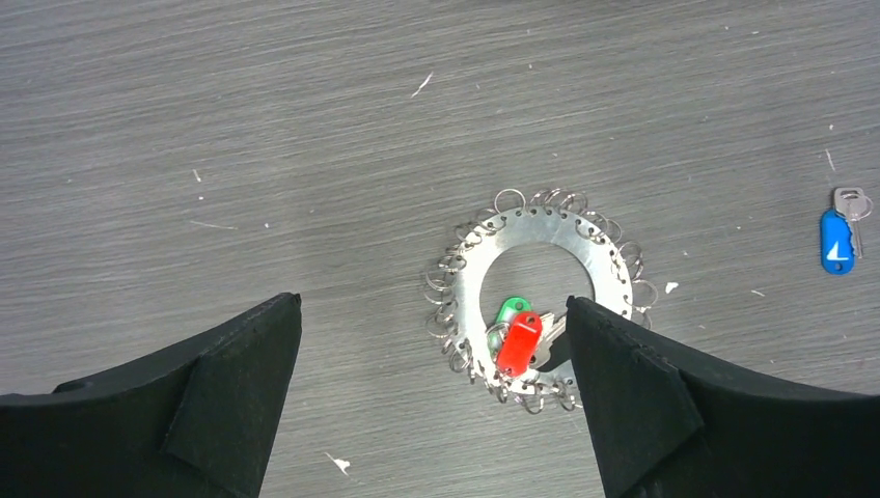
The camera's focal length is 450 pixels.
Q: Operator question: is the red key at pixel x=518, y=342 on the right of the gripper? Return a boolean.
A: true
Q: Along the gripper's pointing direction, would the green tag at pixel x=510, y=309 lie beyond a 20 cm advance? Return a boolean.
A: false
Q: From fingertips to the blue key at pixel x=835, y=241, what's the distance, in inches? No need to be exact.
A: It measures 14 in.
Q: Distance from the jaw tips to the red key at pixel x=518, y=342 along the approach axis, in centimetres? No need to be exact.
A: About 8 cm.
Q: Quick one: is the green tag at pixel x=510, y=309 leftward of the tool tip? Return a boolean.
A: false
